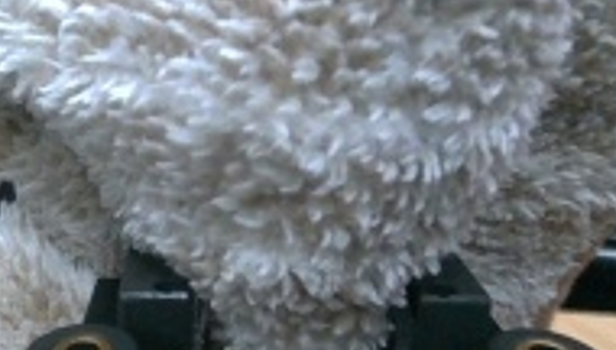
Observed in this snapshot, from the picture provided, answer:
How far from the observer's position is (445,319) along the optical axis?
0.080m

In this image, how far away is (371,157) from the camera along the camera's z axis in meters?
0.074

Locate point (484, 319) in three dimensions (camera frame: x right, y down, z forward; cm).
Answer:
(1.9, 1.6, 8.1)

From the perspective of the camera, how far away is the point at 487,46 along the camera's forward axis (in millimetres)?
74

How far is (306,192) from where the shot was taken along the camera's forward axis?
0.074 metres

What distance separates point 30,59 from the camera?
0.234 feet

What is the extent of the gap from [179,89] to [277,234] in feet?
0.061

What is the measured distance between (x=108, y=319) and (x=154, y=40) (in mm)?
34

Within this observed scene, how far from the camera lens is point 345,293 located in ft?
0.261

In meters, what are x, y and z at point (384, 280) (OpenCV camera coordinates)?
(0.008, 0.012, 0.080)

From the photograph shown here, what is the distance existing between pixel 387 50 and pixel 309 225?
2.0 cm

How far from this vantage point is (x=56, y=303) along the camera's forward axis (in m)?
0.101

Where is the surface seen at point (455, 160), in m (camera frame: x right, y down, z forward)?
(0.015, -0.001, 0.076)

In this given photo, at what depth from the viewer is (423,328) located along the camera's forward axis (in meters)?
0.080

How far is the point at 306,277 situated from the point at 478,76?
0.027 meters

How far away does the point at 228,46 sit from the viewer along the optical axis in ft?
0.232
